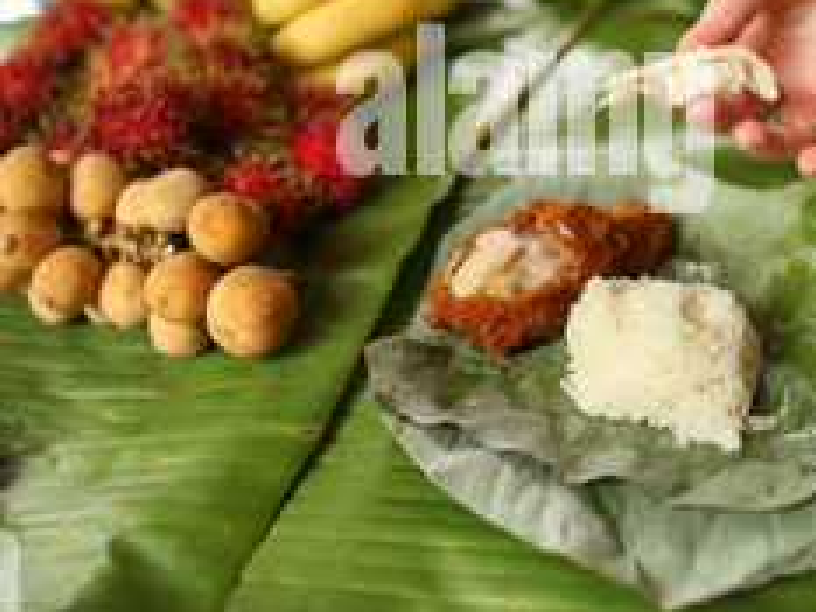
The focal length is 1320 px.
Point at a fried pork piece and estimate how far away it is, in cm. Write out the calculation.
Position in the image: (541, 267)
Opposite edges: (429, 319), (667, 215)
Span in the image = √((667 - 429)² + (319 - 215)²) = 260 px
Physical span ≈ 12.0 cm
Distance from the camera = focal length · physical span / span in the image = 1320 · 12.0 / 260 = 60.9 cm
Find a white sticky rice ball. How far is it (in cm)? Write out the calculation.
Position in the image: (663, 358)
Opposite edges: (569, 323), (754, 393)
Span in the image = √((754 - 569)² + (393 - 323)²) = 198 px
Physical span ≈ 8.3 cm
Distance from the camera = focal length · physical span / span in the image = 1320 · 8.3 / 198 = 55.3 cm
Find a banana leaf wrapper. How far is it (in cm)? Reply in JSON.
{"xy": [810, 393], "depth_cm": 57.1}
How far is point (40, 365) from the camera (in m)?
0.639
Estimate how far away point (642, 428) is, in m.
0.558
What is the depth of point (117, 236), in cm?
65.3
